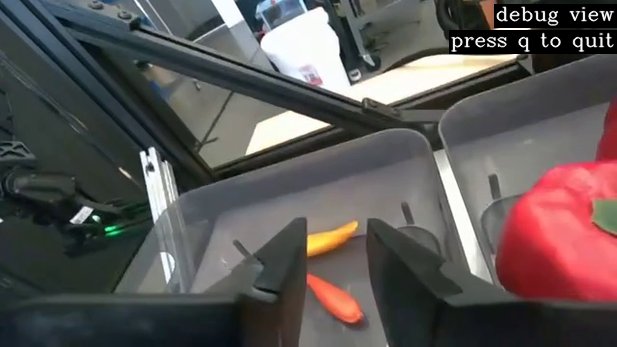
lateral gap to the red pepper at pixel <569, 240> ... 73 mm right.
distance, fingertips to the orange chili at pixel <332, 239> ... 126 mm.
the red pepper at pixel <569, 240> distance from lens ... 99 mm.
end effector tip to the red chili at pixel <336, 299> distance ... 109 mm.
